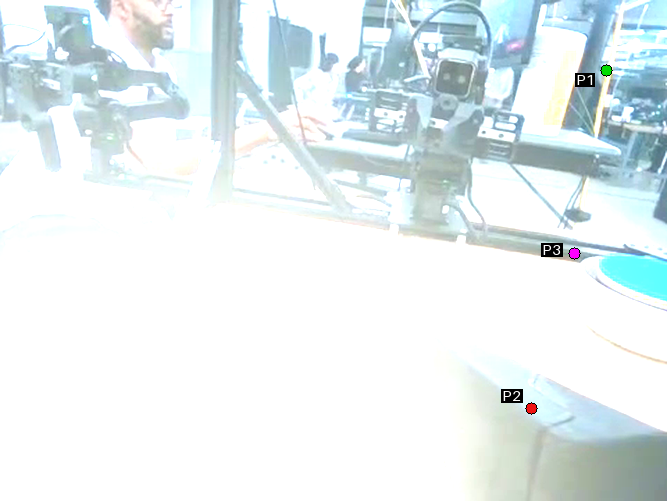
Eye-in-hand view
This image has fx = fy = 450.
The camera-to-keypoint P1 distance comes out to 1231 mm.
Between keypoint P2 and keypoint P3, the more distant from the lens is keypoint P3.
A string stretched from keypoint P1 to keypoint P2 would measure 1445 mm.
